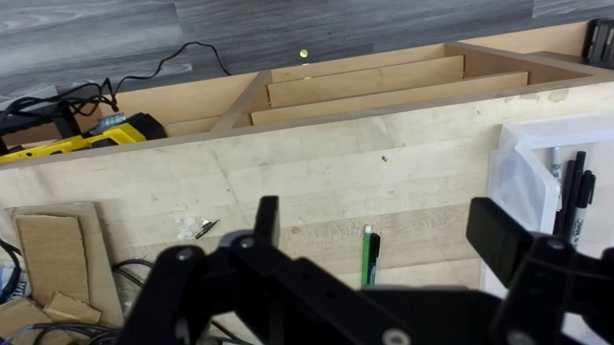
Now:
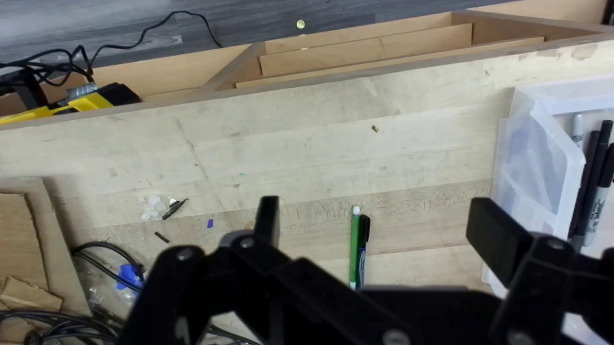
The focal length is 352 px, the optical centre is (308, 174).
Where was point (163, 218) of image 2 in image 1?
[196, 237]
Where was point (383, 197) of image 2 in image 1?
[392, 217]
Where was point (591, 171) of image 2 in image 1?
[570, 194]
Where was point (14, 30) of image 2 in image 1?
[32, 59]
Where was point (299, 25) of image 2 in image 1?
[302, 54]
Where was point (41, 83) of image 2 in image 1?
[75, 114]
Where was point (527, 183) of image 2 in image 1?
[516, 205]
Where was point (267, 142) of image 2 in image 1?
[291, 170]
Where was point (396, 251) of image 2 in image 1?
[403, 266]
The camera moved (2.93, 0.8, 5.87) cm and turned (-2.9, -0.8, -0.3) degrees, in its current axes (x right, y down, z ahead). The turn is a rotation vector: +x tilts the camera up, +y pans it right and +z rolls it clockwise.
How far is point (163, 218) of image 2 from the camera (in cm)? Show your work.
In image 1: (196, 237)
Lens distortion: small
Without the rotation = (196, 237) rotated by (2.9, 0.8, 0.3) degrees = (202, 218)
Parallax in x = 202 − 163 = 39 px
Pixels from centre = 202 − 308 = -106 px
Depth = (focal length × move right − pixels from centre × move ahead) ÷ parallax = (352 × 2.93 − (-106) × 5.87) ÷ 39 = (1031.36 − (-622.22)) ÷ 39 = 1653.58 ÷ 39 = 42.4 cm
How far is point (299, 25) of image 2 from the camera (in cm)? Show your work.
In image 1: (302, 54)
Lens distortion: small
Without the rotation = (302, 54) rotated by (2.9, 0.8, 0.3) degrees = (308, 34)
Parallax in x = 308 − 299 = 9 px, too small to triangulate
Estimated depth ≈ 120.1 cm
